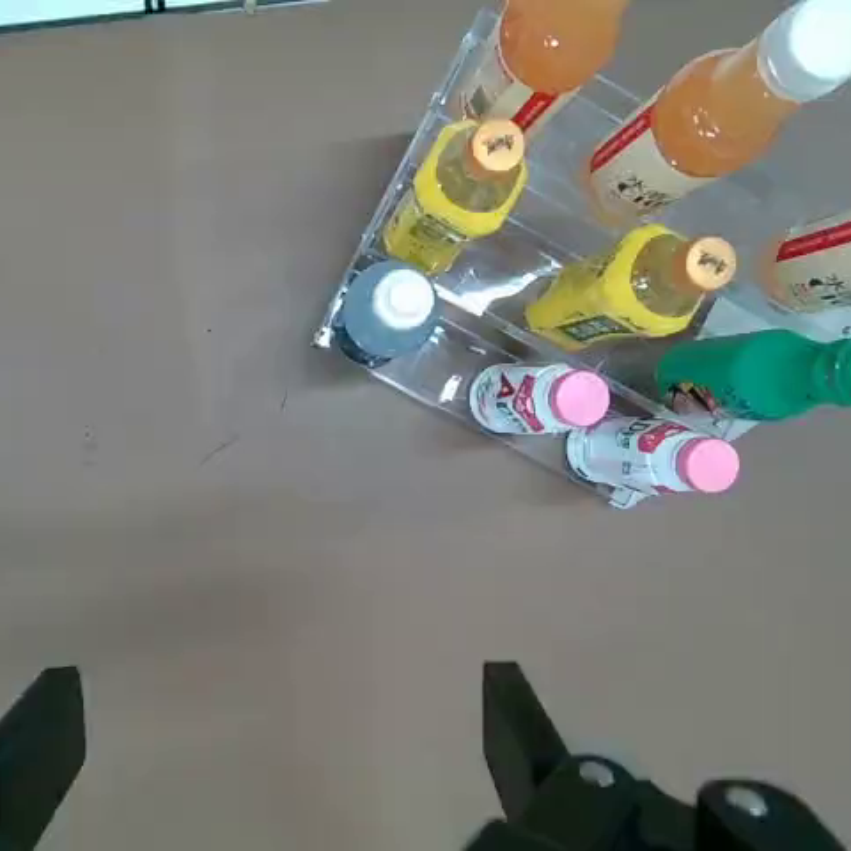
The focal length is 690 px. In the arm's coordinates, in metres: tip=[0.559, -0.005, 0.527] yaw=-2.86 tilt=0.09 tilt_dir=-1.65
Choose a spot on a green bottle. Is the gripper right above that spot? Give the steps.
Green bottle: pixel (763, 373)
Going straight down, the gripper lands at: (303, 468)
Gap right in the image ≈ 0.315 m
Gap up in the image ≈ 0.080 m
Image right, in the arm's axes = (cos(yaw), sin(yaw)) = (cos(-2.86), sin(-2.86)) = (-0.961, -0.278)
Image up, in the arm's axes = (-sin(yaw), cos(yaw)) = (0.278, -0.961)
Move = gap right × image right + gap up × image up = 0.315 × (-0.961, -0.278) + 0.080 × (0.278, -0.961) = (-0.280, -0.164) m
Target = tip + move = (0.559, -0.005) + (-0.280, -0.164) = (0.279, -0.169) m
Length of the move = √((-0.280)² + (-0.164)²) = 0.324 m
Lined up (within 0.02 m)? 0.324 ≥ 0.02, so no
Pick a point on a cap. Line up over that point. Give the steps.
Cap: pixel (708, 461)
Going straight down, the gripper lands at: (303, 468)
Gap right in the image ≈ 0.291 m
Gap up in the image ≈ 0.018 m
Image right, in the arm's axes = (cos(yaw), sin(yaw)) = (cos(-2.86), sin(-2.86)) = (-0.961, -0.278)
Image up, in the arm's axes = (-sin(yaw), cos(yaw)) = (0.278, -0.961)
Move = gap right × image right + gap up × image up = 0.291 × (-0.961, -0.278) + 0.018 × (0.278, -0.961) = (-0.275, -0.098) m
Target = tip + move = (0.559, -0.005) + (-0.275, -0.098) = (0.284, -0.103) m
Length of the move = √((-0.275)² + (-0.098)²) = 0.292 m
Lined up before moving (within 0.02 m)? 0.292 ≥ 0.02, so no
